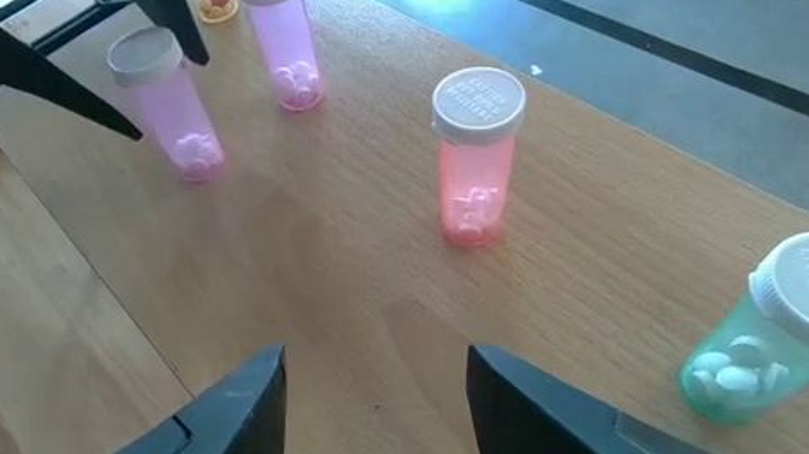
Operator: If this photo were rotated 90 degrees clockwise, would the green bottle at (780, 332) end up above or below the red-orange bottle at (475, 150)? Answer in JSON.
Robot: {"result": "below"}
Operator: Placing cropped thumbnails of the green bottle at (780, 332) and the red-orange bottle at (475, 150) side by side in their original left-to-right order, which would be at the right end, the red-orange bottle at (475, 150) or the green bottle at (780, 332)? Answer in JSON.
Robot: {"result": "the green bottle"}
